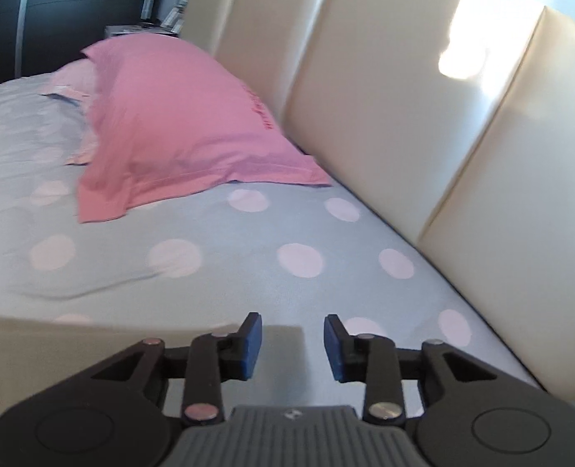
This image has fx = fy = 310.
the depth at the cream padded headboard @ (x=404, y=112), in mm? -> 500
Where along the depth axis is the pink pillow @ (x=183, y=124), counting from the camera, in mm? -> 459
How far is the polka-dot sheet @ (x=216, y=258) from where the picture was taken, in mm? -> 394
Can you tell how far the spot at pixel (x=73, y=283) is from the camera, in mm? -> 299
